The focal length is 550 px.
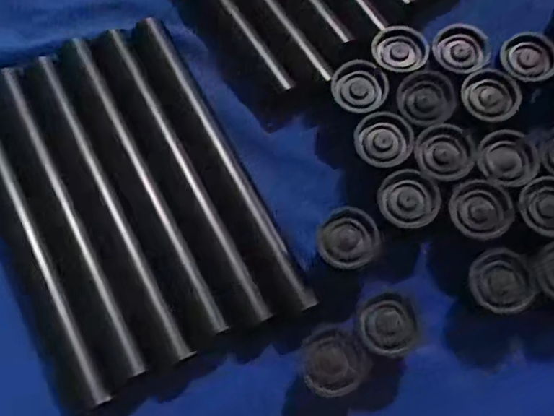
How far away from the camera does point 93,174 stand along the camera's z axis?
13.51 inches

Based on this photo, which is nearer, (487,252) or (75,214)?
(487,252)

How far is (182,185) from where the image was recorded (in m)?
0.338

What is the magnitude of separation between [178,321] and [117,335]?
3.5 centimetres

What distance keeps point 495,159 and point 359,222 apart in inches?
3.46

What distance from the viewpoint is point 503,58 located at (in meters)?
0.343

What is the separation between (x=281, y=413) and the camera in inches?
12.41

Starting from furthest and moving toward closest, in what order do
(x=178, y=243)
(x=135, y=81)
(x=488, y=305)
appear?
(x=135, y=81), (x=178, y=243), (x=488, y=305)

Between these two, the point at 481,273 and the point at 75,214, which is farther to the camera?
the point at 75,214

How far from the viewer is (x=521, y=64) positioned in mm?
338

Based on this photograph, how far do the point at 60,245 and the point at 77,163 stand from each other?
53mm

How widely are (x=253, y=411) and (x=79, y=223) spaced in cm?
15.3

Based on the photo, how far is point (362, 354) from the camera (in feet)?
0.955

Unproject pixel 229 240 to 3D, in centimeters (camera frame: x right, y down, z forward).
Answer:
(-2.9, 1.9, 32.7)

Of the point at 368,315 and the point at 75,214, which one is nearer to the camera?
the point at 368,315

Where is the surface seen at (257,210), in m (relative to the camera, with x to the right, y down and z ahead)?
(-0.012, 0.002, 0.333)

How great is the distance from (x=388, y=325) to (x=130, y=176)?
17.8 cm

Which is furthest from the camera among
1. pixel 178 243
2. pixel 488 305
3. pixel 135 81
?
pixel 135 81

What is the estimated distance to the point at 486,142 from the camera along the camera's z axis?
322mm

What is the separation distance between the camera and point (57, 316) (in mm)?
319

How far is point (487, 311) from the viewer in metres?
0.299

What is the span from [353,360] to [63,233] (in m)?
0.187

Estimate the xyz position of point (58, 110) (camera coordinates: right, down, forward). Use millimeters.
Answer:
(-142, -64, 358)
